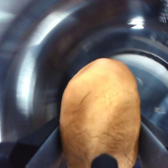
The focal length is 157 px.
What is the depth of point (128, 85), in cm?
9.3
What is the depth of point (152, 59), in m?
0.206
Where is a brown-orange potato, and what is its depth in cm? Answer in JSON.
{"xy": [99, 115], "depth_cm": 8.4}
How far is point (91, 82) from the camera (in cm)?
8.8
